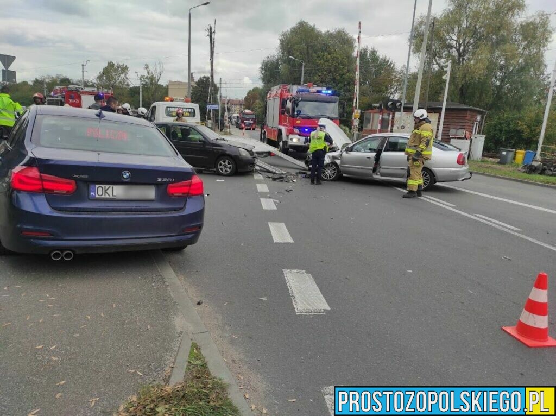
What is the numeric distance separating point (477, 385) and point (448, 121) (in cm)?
2955

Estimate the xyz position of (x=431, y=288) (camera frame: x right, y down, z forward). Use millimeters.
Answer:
(1589, 835, 4371)

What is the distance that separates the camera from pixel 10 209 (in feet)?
12.1

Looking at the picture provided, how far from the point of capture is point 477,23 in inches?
1417

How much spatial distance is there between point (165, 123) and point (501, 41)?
34.3 meters

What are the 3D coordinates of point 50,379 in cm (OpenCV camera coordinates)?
(-136, 103, 253)

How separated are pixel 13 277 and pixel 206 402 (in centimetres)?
269

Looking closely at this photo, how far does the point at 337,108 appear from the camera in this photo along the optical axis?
19.5m

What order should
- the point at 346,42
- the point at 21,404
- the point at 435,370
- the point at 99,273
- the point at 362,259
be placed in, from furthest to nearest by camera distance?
the point at 346,42 > the point at 362,259 > the point at 99,273 > the point at 435,370 > the point at 21,404

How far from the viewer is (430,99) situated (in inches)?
1759

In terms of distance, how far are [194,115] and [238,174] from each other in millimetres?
6938

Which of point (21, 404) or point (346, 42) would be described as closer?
point (21, 404)

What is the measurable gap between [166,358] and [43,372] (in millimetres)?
731

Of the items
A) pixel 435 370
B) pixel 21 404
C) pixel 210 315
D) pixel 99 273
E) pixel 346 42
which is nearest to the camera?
pixel 21 404

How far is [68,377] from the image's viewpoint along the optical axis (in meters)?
2.56

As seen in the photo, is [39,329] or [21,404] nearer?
[21,404]

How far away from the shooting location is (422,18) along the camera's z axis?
39.1 metres

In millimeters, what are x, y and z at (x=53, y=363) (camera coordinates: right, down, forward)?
(-1434, 990, 2695)

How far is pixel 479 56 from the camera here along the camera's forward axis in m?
34.5

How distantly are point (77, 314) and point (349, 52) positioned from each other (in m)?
61.7

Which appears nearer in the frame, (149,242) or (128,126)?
(149,242)

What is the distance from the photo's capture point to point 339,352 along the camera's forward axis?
10.1 ft

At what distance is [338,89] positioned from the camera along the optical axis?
5819 centimetres
